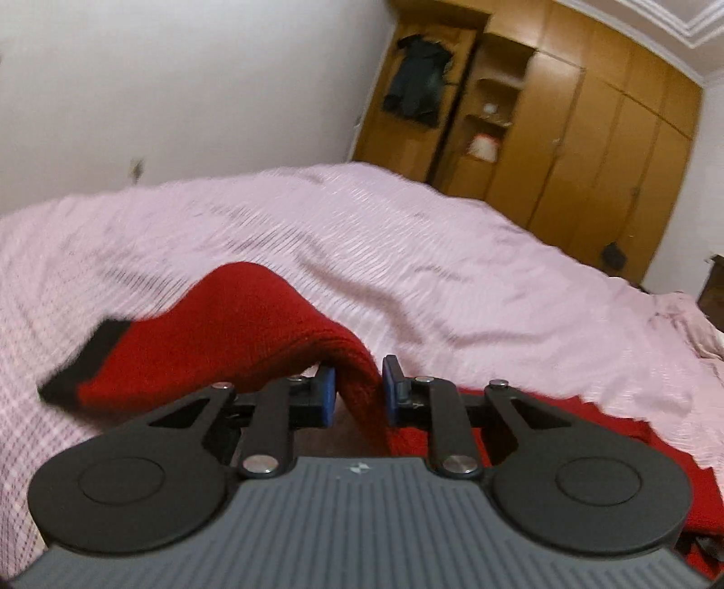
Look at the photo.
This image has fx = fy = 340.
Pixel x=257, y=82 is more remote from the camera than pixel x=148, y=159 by 1.3 feet.
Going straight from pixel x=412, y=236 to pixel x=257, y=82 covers 5.7 feet.
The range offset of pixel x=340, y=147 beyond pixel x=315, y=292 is 8.9 feet.
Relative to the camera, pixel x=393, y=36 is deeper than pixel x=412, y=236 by 6.9 feet.
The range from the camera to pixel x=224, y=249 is 1.3 feet.
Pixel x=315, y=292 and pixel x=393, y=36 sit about 11.6 feet from each other.
